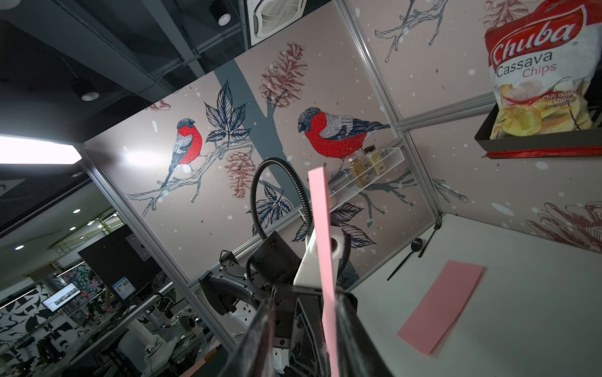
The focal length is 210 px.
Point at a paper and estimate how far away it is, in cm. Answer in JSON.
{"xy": [423, 330], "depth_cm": 57.2}
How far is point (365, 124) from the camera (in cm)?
88.3
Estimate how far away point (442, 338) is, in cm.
53.4
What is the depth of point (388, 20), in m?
0.701
